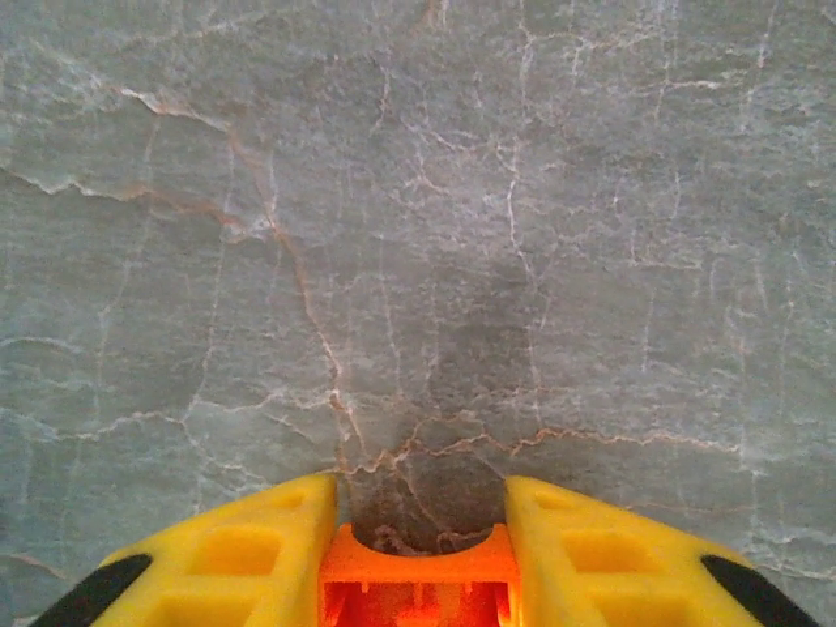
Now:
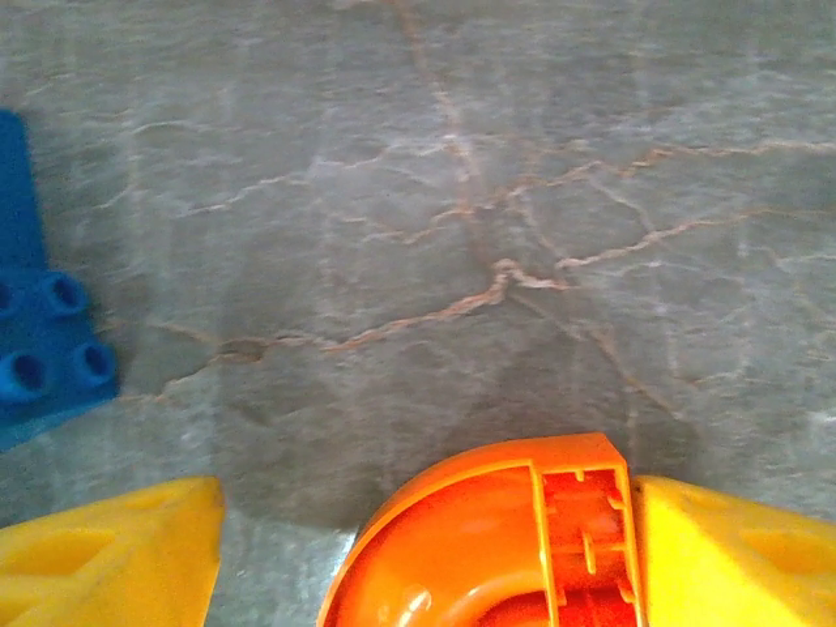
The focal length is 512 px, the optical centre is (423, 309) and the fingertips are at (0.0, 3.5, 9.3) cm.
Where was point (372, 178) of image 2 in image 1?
[252, 425]
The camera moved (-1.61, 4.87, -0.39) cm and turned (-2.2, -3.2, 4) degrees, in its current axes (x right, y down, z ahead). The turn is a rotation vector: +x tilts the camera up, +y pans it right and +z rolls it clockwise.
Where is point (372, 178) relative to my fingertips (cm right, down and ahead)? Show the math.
Match in image 1: (252, 425)
Lens distortion: small
Without the rotation = (252, 425) rotated by (2.2, 3.2, -4) degrees = (292, 413)
Disparity in y = 413 - 178 = 235 px
Pixels from centre = 413 - 309 = 104 px
Depth = (focal length × move down - pixels from centre × move ahead) / disparity = (512 × 4.87 - 104 × (-0.39)) / 235 = (2493.44 - (-40.56)) / 235 = 2534 / 235 = 10.8 cm
Right of the camera = (x - centre x) × depth / focal length = (372 - 423) × 10.8 / 512 = -1.1 cm
Down from the camera = (y - centre y) × depth / focal length = (178 - 309) × 10.8 / 512 = -2.8 cm
Offset = (right, down, depth) - fingertips = (-1.1, -2.8, 10.8) - (0.0, 3.5, 9.3) = (-1.1, -6.3, 1.5) cm
Between the fingers? no
